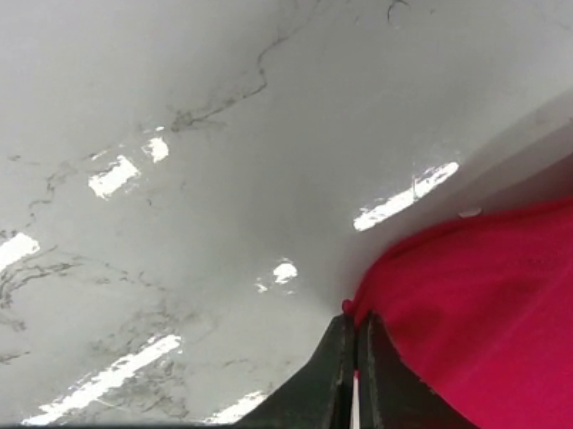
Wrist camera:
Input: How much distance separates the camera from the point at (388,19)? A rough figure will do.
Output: ~4 in.
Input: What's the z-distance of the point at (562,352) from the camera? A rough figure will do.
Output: ~7 in.
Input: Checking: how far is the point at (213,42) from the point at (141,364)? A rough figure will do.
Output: ~4 in.
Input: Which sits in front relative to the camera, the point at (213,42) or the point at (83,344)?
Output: The point at (213,42).
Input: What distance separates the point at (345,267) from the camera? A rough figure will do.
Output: ~6 in.
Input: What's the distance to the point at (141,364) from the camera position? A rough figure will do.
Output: ~6 in.
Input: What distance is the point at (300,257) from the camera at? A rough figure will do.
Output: ~6 in.
